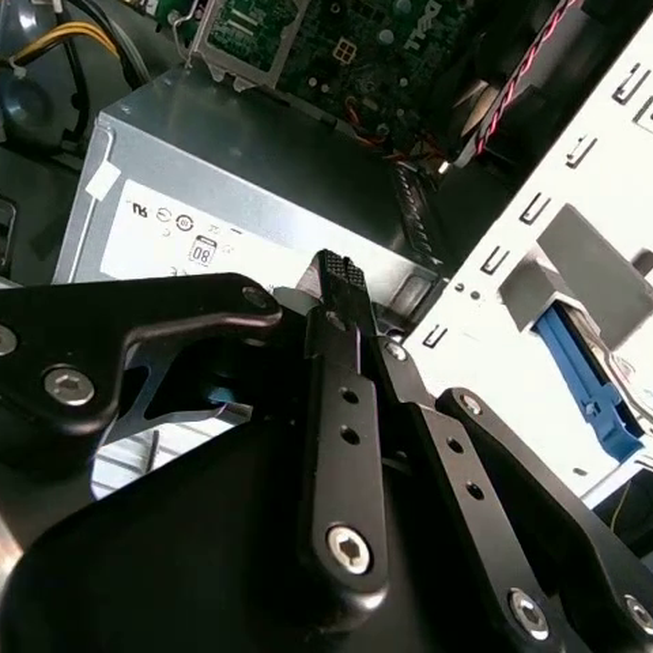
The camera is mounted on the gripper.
Query: For a 10mm opening, is the disk narrow enough?
1. Yes
2. No
Result: 2
Query: Find the distance between the disk and the camera.
1. 186mm
2. 498mm
3. 304mm
Result: 3
